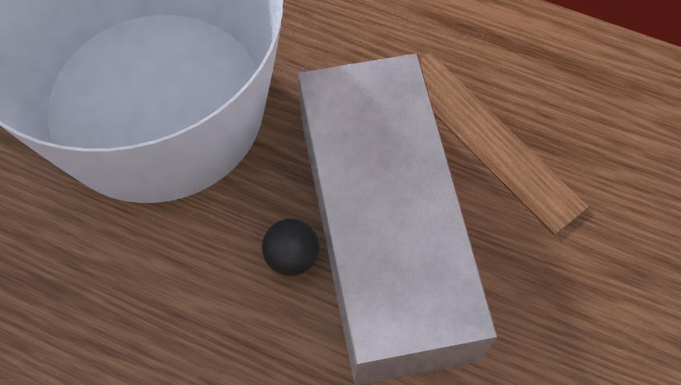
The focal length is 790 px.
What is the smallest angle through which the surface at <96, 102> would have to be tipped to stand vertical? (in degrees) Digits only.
90

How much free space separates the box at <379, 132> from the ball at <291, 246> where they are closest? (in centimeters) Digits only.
0.6

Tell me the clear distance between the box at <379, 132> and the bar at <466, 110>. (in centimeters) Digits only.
0.8

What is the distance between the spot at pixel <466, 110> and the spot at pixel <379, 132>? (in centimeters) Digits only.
11.2

